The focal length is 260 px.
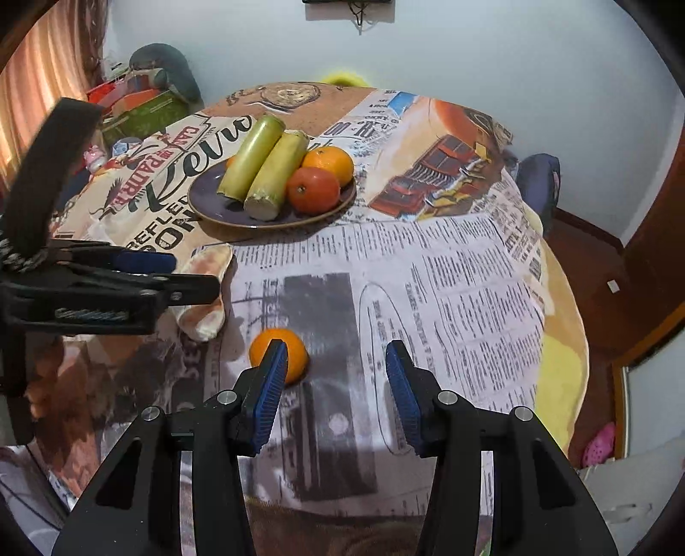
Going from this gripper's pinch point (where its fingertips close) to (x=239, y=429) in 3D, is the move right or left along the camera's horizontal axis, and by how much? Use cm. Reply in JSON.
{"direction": "left", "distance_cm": 2.9}

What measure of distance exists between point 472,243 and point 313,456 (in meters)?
0.231

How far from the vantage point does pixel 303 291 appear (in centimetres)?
20.9

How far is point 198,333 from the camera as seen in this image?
0.165 meters

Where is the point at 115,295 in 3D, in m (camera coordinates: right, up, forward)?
(-0.092, -0.005, 0.083)

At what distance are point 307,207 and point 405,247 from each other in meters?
0.097

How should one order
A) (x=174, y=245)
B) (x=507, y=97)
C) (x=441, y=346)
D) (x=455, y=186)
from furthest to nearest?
(x=507, y=97), (x=455, y=186), (x=174, y=245), (x=441, y=346)

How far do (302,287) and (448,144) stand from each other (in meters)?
0.334

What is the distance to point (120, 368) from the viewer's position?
0.150 metres

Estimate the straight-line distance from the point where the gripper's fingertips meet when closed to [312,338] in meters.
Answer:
0.059

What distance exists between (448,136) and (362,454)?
0.444 meters

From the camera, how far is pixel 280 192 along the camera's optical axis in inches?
9.16

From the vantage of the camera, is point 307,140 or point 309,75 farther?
point 309,75

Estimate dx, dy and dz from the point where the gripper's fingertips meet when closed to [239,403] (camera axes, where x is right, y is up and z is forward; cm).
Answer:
(-3.1, -0.1, -5.6)

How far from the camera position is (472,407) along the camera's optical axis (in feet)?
0.222

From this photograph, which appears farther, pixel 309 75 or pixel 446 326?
pixel 309 75

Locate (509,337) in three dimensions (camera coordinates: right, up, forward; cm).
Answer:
(14.4, -4.4, 18.0)

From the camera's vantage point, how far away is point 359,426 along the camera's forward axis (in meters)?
0.148

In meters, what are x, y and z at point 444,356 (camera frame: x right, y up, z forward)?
(0.078, -0.052, 0.172)

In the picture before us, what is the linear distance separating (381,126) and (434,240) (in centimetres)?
27.1

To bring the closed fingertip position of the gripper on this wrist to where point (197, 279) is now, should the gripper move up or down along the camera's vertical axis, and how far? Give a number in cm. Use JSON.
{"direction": "up", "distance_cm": 3.9}

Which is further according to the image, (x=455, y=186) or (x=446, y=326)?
(x=455, y=186)

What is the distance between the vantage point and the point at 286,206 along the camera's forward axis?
25.7cm

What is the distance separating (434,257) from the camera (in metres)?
0.225

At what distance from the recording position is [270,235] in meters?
0.247

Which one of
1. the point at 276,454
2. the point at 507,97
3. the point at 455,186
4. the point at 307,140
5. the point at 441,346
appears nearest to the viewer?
the point at 276,454

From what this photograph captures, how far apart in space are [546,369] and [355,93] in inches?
24.60
